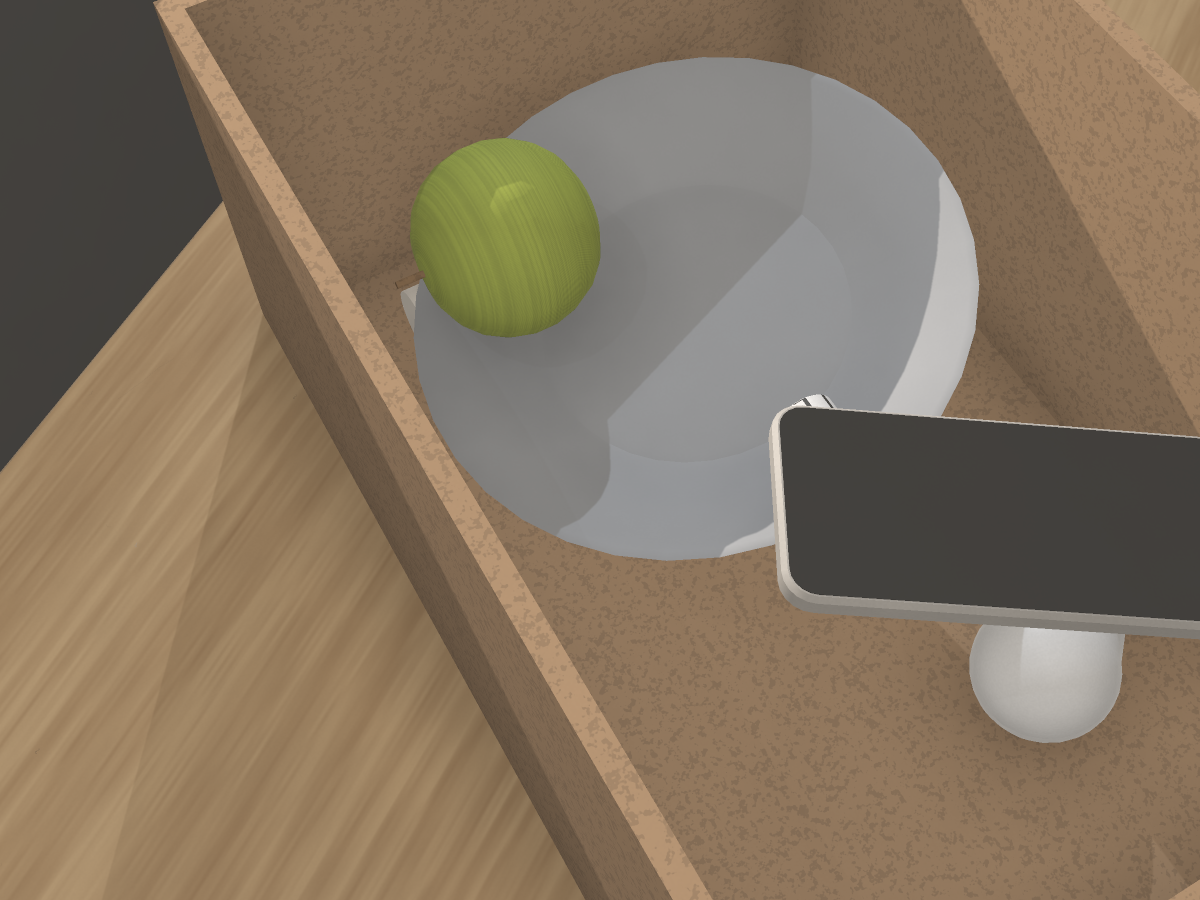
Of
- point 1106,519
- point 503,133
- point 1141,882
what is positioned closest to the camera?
point 1106,519

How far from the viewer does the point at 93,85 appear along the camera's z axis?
3.169ft

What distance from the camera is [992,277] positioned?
1.875 ft

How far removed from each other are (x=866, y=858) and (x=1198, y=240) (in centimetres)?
22.8

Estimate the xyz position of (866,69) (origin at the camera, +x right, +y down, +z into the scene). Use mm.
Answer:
(107, -153, 587)

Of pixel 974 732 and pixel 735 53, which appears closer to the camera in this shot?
pixel 974 732

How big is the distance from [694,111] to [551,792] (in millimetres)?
254

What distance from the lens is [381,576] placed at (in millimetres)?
547

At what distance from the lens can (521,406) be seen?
511 millimetres

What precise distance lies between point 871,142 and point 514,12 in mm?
139

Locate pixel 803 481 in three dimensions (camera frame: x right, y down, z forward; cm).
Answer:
(5.9, 0.9, 42.1)

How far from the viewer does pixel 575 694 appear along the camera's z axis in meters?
0.34

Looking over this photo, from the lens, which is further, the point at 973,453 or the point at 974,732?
the point at 974,732

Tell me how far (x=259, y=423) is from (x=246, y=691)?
0.370ft

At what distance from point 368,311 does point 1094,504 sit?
30.8 centimetres

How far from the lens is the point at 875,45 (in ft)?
1.88

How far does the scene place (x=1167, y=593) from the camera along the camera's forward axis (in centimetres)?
41.1

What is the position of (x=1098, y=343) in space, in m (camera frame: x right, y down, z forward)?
(0.181, -0.039, 0.528)

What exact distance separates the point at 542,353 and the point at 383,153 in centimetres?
10.5

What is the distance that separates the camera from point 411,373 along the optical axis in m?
0.59

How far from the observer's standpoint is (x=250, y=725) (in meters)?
0.52

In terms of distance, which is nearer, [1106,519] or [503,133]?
[1106,519]

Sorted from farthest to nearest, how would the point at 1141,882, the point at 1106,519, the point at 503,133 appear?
1. the point at 503,133
2. the point at 1141,882
3. the point at 1106,519
